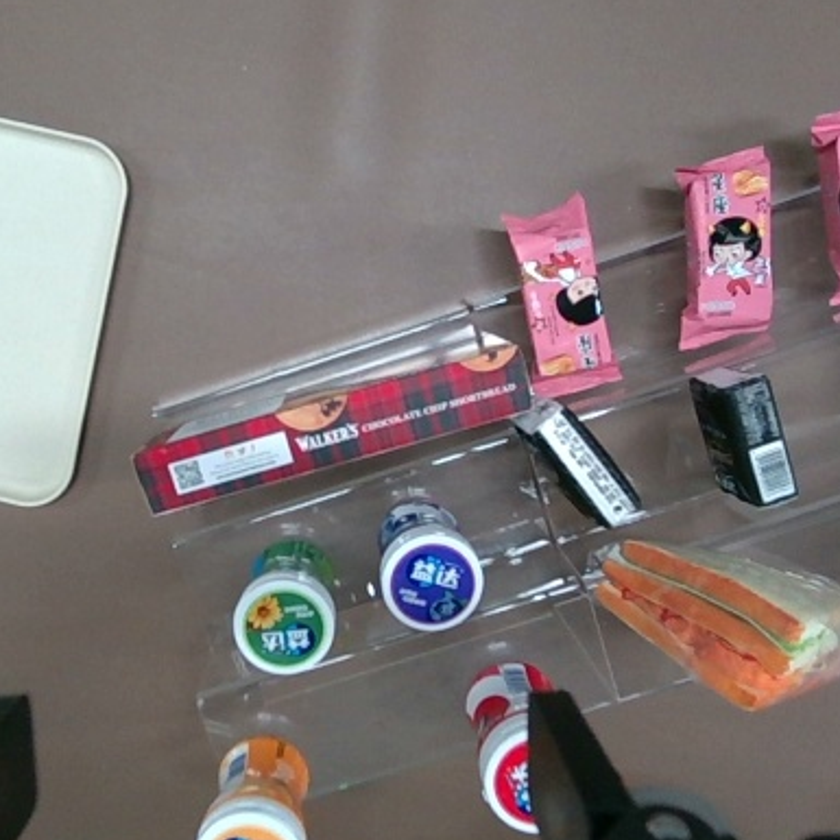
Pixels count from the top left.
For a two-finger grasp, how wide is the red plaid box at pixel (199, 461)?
about 4.0 cm
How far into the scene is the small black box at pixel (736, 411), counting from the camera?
about 46.3 cm
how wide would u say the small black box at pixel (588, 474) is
about 3.0 cm
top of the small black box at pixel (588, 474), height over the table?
about 14.5 cm
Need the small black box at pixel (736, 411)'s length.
about 7.8 cm
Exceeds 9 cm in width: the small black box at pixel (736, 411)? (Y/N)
N
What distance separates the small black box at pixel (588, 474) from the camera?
about 46.8 cm
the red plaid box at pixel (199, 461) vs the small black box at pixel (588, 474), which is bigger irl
the red plaid box
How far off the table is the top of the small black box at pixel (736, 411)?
about 14.5 cm
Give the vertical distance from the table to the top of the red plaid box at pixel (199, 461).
about 11.3 cm
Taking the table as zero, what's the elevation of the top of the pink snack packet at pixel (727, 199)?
about 6.9 cm
